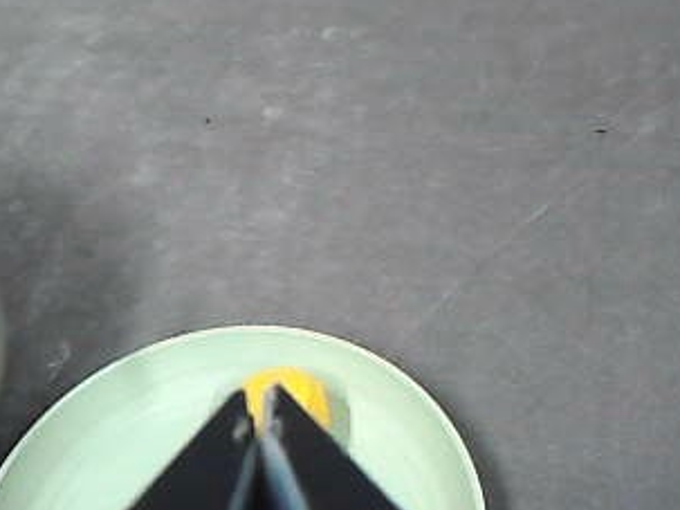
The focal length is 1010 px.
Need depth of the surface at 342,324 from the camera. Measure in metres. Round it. 0.48 metres
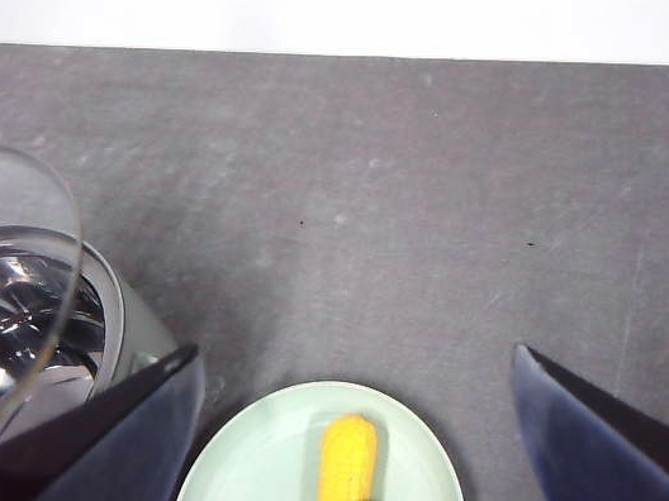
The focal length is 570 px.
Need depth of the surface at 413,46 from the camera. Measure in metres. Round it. 0.71 metres
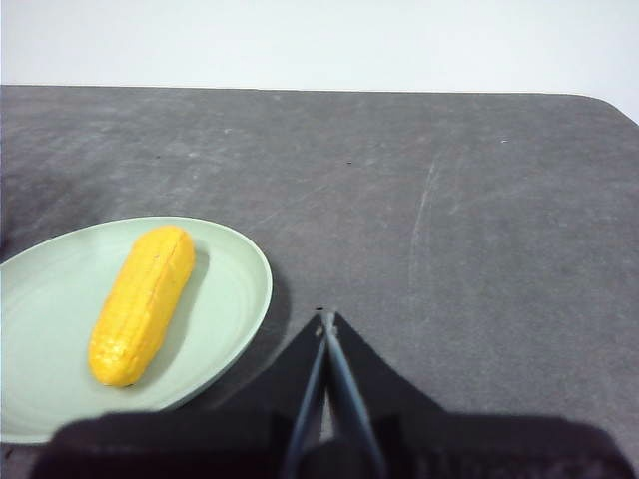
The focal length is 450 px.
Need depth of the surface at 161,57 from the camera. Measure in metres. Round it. 0.75 metres
